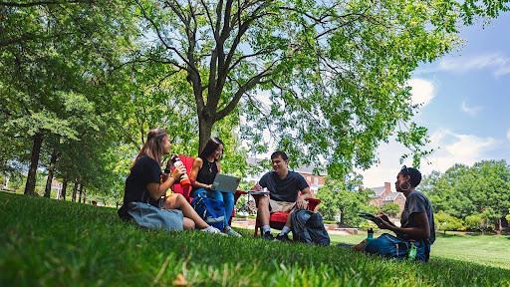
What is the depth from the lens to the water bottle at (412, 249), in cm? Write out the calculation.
Edges: (413, 241), (409, 260)
Physical size across the line of sight ≈ 22.1 cm
Size in the image = √((413 - 409)² + (260 - 241)²) = 19 px
Focal length ≈ 410 px
Distance = focal length · physical size / size in the image = 410 · 22.1 / 19 = 476.9 cm
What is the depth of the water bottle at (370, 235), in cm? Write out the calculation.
Edges: (369, 227), (367, 242)
Physical size across the line of sight ≈ 19.6 cm
Size in the image = √((369 - 367)² + (242 - 227)²) = 15 px
Distance = focal length · physical size / size in the image = 410 · 19.6 / 15 = 535.7 cm
